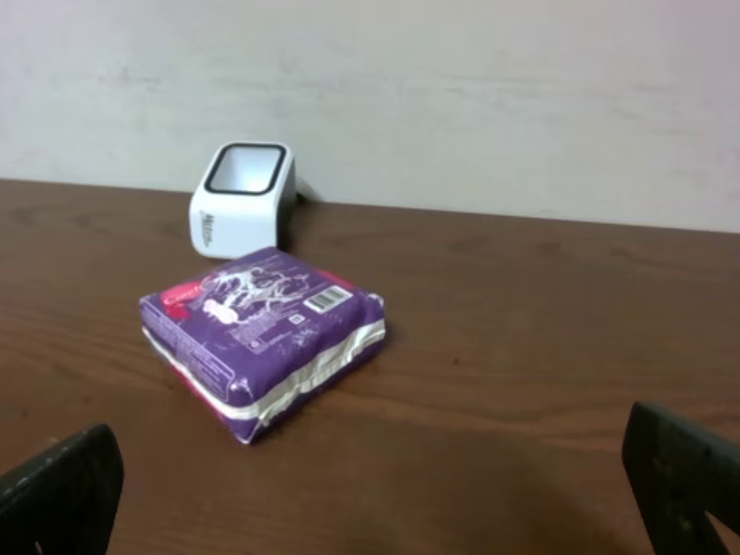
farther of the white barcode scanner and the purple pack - The white barcode scanner.
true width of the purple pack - 4.7 inches.
